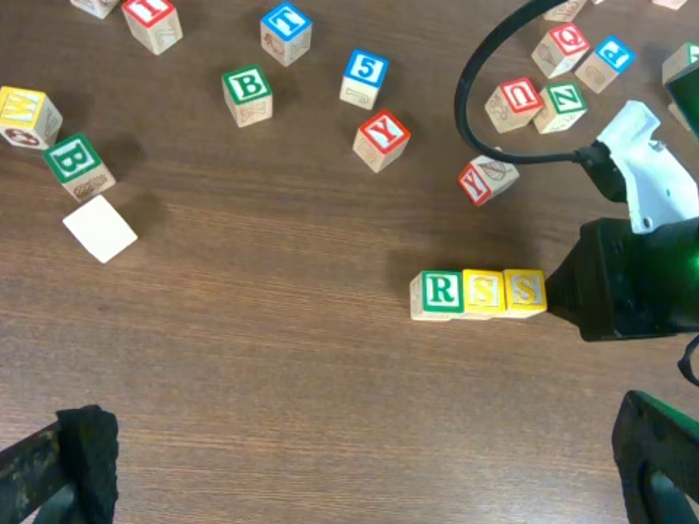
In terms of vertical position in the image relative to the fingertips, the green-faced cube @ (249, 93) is further up.
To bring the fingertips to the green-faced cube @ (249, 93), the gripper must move 0.08 meters to the left, 0.03 meters up and 0.31 meters forward.
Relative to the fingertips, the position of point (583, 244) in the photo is higher.
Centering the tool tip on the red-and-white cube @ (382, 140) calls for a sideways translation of 0.02 meters to the right.
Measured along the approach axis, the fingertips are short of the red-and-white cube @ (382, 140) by 0.30 meters.
